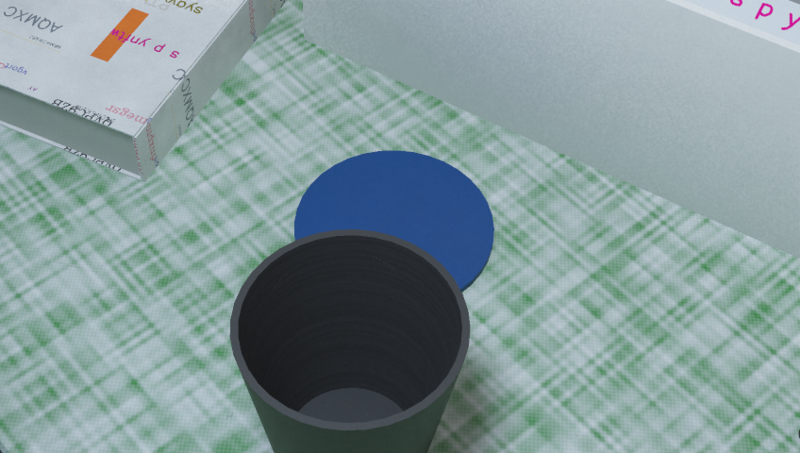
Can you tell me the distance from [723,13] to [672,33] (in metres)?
0.095

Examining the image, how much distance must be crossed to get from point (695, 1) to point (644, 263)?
0.460ft

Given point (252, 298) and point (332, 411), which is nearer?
point (252, 298)

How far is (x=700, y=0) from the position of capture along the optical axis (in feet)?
2.134

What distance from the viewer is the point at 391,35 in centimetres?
66.3

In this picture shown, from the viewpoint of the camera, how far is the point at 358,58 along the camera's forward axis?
0.691 m

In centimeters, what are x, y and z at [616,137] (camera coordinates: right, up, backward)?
(10.6, 4.4, -62.9)

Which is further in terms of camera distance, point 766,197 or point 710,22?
point 766,197

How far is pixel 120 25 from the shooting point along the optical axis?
65.8cm

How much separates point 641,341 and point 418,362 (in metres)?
0.118

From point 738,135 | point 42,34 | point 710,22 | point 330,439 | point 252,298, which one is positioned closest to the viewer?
point 330,439

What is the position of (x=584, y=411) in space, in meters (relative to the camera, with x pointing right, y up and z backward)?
(0.081, -0.082, -0.565)

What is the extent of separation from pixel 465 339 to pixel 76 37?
29.4 cm

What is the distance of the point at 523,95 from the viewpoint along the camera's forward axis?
64.3 cm

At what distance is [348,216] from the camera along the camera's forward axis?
2.045 feet

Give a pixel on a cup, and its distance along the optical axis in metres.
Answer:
(350, 343), 0.544 metres

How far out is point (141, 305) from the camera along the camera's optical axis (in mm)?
593

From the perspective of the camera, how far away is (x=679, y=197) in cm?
63.5
